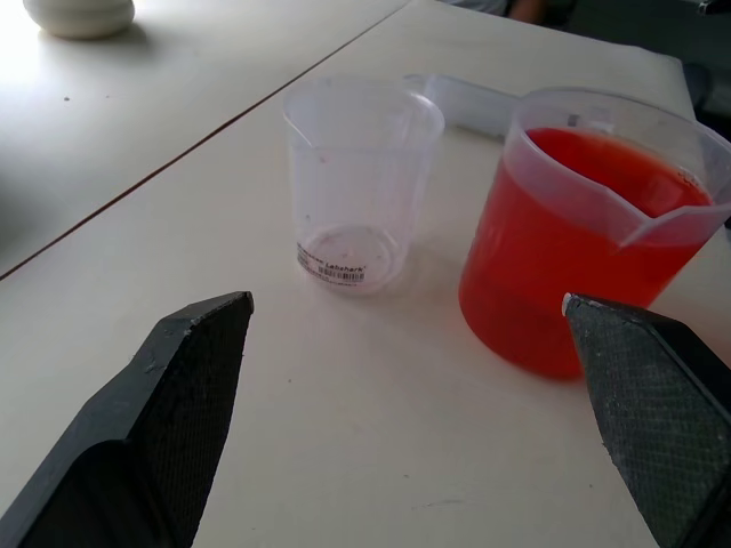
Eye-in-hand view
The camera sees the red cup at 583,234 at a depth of 155 millimeters.
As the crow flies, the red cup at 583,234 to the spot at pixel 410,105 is 106 millimeters.
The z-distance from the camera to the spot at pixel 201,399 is 72 millimeters.
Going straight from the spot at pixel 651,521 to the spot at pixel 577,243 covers 107 millimeters.
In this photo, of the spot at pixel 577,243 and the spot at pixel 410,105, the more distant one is the spot at pixel 410,105.
